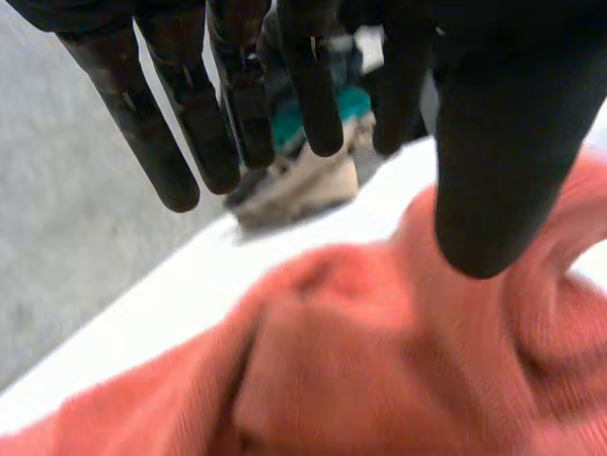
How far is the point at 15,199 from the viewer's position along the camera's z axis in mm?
608

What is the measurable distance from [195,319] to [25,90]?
1.721 ft

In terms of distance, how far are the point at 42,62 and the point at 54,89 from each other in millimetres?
49

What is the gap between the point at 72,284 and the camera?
64.5 cm

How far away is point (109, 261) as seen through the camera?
70.4 centimetres

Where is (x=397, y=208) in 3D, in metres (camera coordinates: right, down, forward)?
(0.104, -0.022, 0.440)

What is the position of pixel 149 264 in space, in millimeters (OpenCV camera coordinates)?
(-297, 71, 765)

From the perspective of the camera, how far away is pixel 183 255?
74.7 centimetres

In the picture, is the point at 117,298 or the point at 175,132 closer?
the point at 117,298

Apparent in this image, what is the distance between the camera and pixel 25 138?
640 mm

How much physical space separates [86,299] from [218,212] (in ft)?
1.18

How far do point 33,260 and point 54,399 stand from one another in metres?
0.27

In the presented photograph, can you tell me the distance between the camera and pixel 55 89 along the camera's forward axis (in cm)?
69.5

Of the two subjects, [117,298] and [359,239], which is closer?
[359,239]

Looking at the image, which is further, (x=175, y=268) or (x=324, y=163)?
(x=175, y=268)

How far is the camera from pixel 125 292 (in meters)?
0.71

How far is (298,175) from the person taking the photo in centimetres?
52.0

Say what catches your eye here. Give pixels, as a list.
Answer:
- orange cloth (384, 373)
